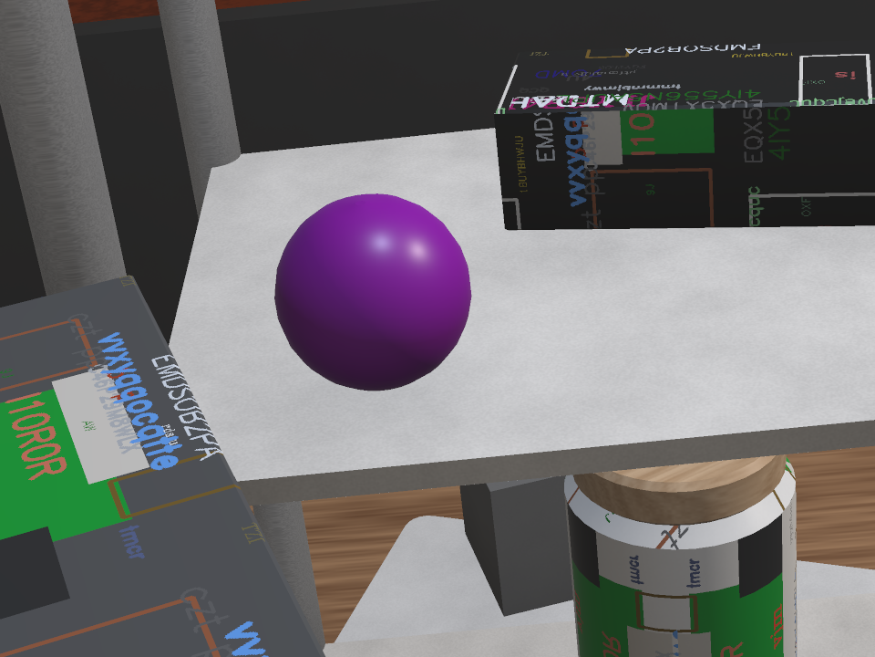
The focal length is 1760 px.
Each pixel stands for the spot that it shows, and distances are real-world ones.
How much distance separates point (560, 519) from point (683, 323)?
229 mm

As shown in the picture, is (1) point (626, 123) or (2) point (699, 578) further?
(2) point (699, 578)

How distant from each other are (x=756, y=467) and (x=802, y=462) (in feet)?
0.810

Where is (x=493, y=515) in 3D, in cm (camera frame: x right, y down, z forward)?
(2.1, 6.8, 64.6)

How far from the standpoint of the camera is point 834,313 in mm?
434

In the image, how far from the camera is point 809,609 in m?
0.647

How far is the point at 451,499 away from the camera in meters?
0.745

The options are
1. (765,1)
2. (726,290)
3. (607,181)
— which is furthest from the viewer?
(765,1)

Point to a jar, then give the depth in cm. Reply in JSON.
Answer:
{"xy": [684, 559], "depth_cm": 50.6}

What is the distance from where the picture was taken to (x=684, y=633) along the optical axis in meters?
0.520

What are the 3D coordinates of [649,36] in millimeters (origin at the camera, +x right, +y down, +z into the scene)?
(106, -145, 879)

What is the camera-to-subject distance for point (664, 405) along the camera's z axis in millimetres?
405

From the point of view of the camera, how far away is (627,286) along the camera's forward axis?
1.501 ft

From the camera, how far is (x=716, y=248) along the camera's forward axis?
0.471 m

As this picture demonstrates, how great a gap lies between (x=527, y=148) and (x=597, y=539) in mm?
120

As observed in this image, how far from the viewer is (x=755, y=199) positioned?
475 millimetres

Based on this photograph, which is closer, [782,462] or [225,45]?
[782,462]

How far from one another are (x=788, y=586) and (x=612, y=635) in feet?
0.182
